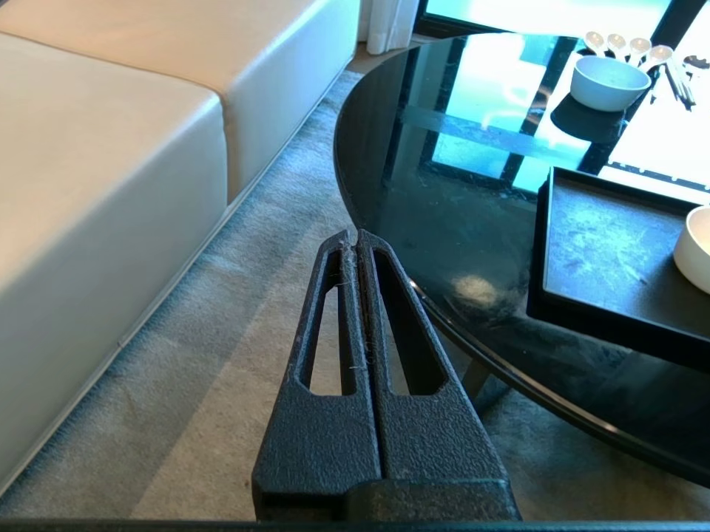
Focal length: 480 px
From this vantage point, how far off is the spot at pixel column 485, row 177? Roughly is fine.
Approx. 67 centimeters
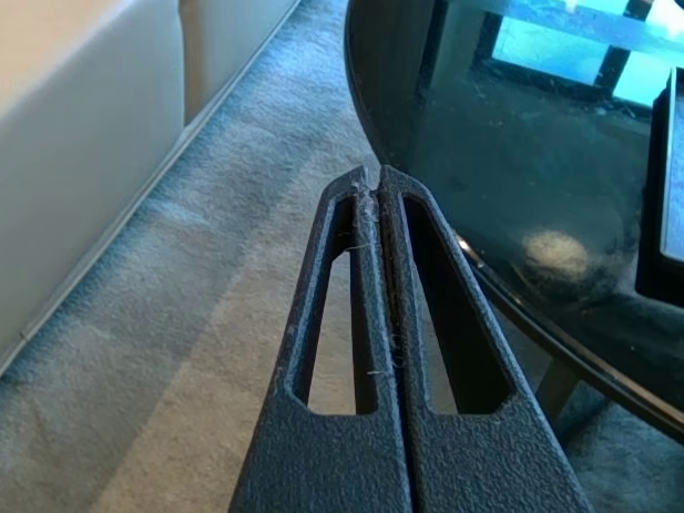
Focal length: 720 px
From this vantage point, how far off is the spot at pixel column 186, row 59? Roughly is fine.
Approx. 94 centimeters
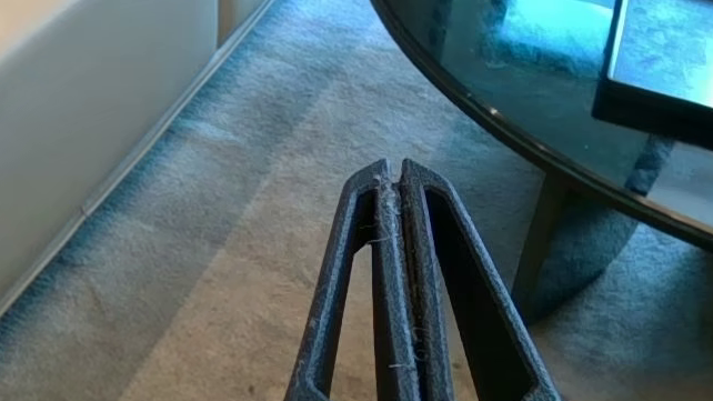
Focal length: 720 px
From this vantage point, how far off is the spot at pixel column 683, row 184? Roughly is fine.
Approx. 57 centimeters
